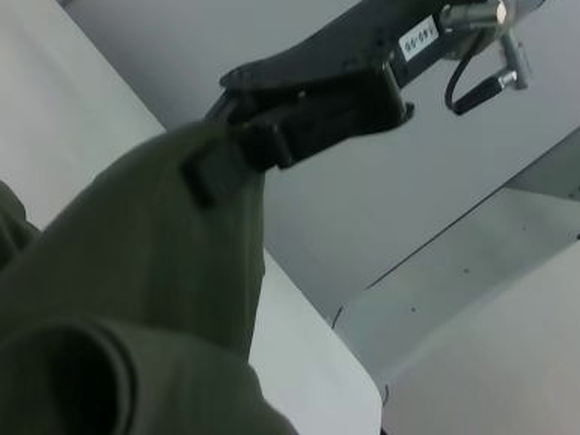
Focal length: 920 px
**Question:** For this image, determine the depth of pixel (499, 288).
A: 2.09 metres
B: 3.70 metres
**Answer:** A

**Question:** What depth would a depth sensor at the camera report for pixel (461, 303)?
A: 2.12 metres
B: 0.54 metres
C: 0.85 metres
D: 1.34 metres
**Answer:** A

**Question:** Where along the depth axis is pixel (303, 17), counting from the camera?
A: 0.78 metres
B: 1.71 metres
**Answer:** A

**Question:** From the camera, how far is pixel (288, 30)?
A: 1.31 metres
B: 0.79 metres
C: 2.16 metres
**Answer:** B

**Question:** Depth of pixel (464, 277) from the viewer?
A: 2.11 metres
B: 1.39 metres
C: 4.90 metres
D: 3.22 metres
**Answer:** A

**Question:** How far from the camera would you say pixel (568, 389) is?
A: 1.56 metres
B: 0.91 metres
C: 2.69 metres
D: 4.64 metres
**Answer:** C

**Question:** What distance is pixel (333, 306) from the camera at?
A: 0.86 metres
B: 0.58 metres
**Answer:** A

